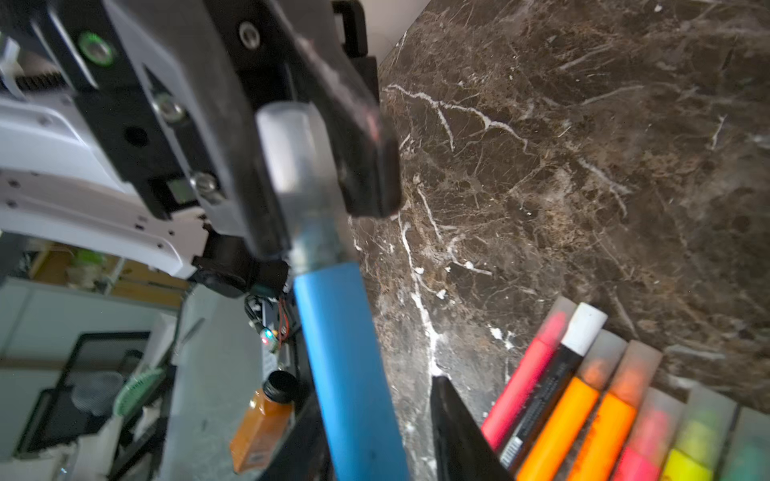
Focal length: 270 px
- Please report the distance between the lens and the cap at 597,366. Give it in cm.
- 17.7 cm
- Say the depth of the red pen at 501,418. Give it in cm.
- 20.1 cm
